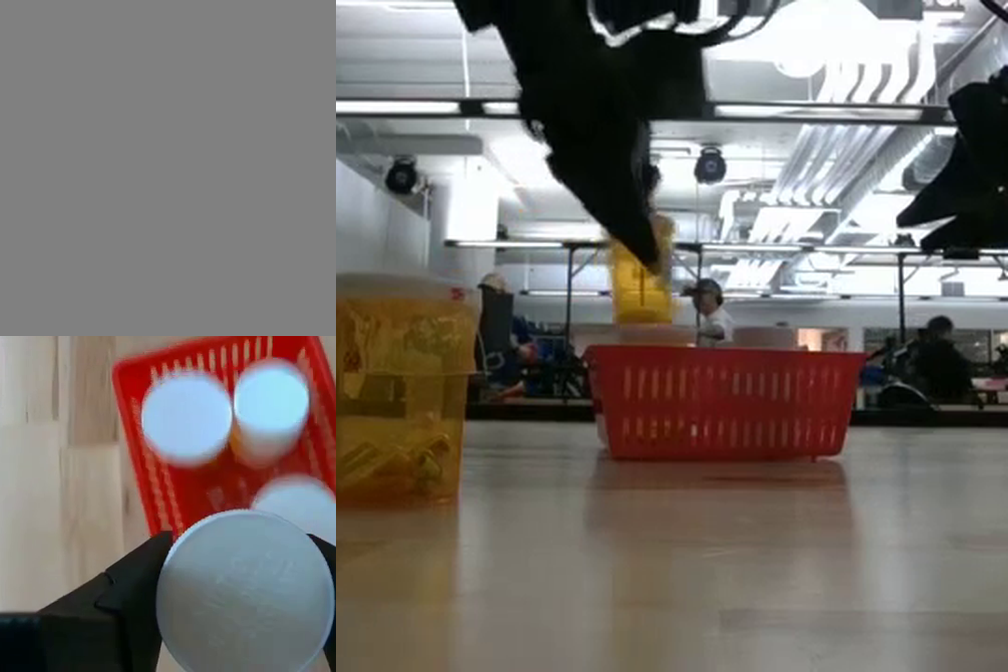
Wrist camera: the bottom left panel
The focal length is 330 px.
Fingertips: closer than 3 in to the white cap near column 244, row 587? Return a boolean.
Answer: true
